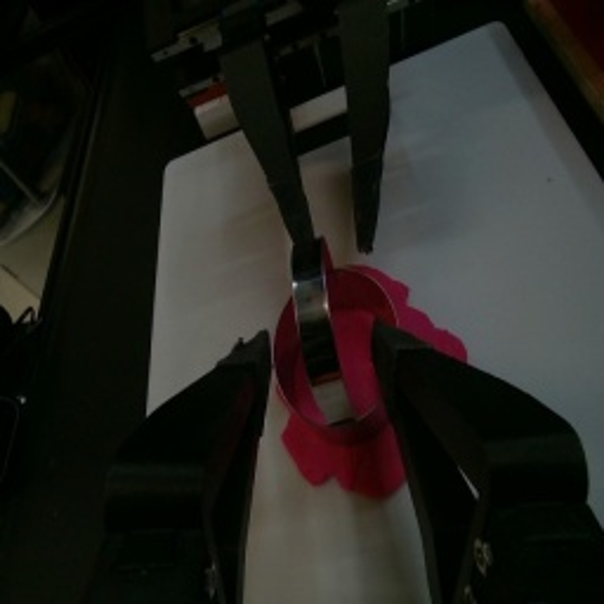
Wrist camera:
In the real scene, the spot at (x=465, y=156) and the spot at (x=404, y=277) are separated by 3.2 inches, point to point.
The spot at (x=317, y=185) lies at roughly 10.7 inches from the camera.
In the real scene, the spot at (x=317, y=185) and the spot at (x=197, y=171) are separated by 4.4 inches, point to point.
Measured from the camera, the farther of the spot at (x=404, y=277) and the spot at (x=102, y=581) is the spot at (x=404, y=277).
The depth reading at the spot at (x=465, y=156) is 9.6 inches.
